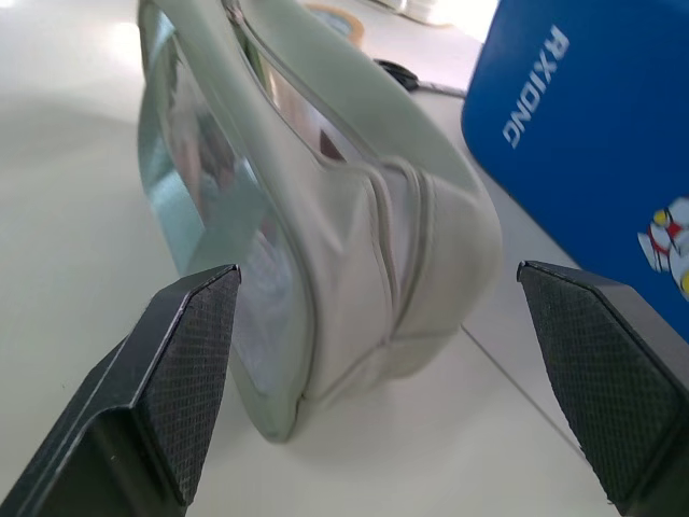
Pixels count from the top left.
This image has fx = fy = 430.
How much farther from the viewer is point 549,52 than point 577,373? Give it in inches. 9 in
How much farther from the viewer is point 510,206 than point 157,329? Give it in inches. 12 in
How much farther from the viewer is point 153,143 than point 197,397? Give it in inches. 6 in
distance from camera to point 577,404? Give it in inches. 3 in
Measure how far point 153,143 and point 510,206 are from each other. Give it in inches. 12 in
